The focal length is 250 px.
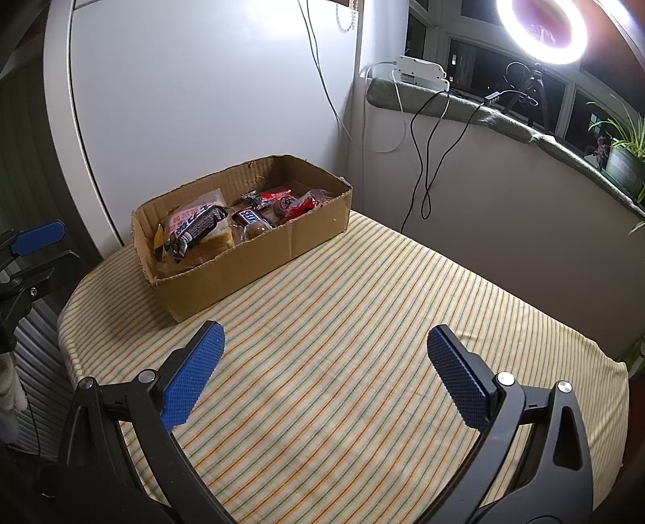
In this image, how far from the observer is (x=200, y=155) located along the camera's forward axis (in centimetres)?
35.5

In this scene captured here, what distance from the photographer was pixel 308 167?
0.35 meters

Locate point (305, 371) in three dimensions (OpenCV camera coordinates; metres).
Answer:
(-0.016, 0.100, 0.197)

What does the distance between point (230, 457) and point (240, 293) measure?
6.60 inches

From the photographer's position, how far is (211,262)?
0.20m

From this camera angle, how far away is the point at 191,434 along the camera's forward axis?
13.9 cm

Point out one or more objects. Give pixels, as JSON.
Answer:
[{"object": "round brown snack", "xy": [255, 231]}]

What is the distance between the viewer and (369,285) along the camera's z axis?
10.64 inches

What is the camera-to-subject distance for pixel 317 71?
43.9 centimetres

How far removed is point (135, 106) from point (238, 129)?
0.20m

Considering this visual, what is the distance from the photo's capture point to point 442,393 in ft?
0.59

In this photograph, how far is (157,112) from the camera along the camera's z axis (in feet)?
0.82

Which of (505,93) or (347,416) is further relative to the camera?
(505,93)

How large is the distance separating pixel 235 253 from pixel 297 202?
97 mm

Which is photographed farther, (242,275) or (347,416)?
(242,275)

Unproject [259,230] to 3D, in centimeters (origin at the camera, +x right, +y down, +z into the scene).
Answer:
(-7.6, -2.9, 28.4)

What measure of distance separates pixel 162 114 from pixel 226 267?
26.0cm

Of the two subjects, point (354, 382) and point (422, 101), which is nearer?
point (354, 382)
